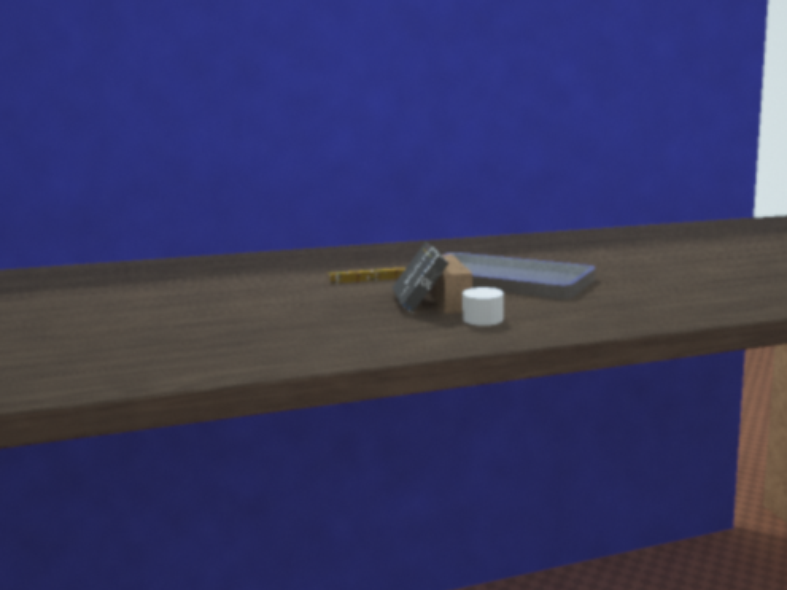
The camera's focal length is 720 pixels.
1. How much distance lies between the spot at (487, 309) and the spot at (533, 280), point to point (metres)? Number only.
0.18
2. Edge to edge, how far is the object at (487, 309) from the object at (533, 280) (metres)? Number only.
0.09
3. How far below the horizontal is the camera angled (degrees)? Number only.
15
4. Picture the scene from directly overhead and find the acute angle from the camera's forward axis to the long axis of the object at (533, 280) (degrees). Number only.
57
